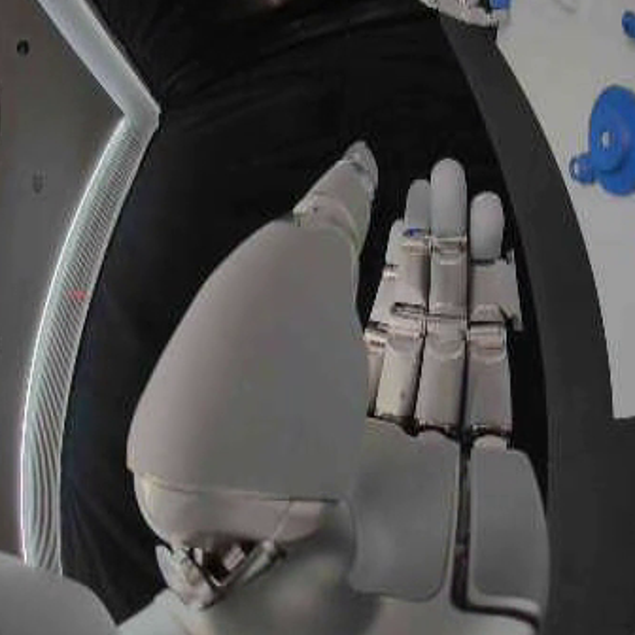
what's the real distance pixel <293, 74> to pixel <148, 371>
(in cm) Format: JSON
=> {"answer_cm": 115.1}
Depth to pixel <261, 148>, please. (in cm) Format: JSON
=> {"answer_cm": 86.6}
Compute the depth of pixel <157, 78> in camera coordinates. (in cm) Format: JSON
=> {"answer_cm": 109.3}
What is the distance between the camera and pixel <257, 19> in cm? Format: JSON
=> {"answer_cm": 93.4}
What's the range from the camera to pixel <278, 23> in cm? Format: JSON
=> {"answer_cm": 95.7}
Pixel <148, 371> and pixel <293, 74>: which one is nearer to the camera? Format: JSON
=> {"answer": "pixel <148, 371>"}
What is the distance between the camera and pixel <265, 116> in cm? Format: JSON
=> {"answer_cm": 91.4}
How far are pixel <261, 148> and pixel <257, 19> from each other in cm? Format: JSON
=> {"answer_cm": 73.1}
